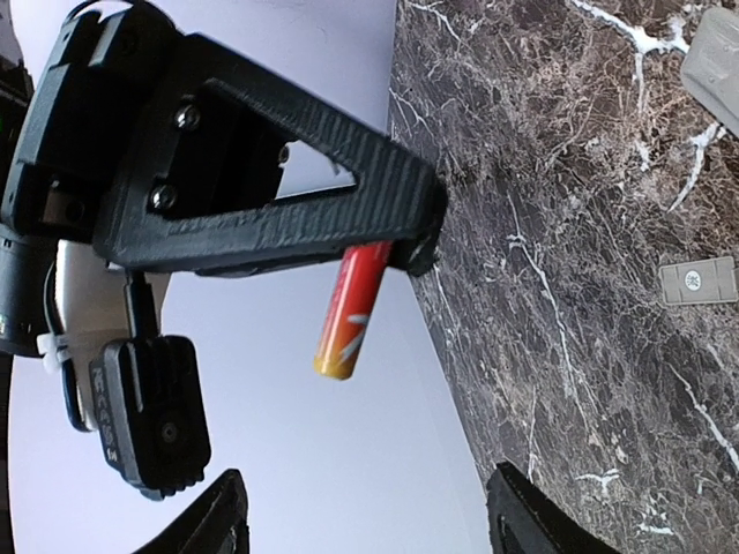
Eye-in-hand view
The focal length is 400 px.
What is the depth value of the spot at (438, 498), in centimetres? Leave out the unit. 58.2
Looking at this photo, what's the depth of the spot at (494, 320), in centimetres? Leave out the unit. 44.0
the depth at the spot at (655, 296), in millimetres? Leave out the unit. 201
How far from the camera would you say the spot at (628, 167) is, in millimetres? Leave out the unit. 202
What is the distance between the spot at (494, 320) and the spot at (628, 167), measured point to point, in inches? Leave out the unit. 10.4
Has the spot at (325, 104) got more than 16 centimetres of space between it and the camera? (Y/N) N.
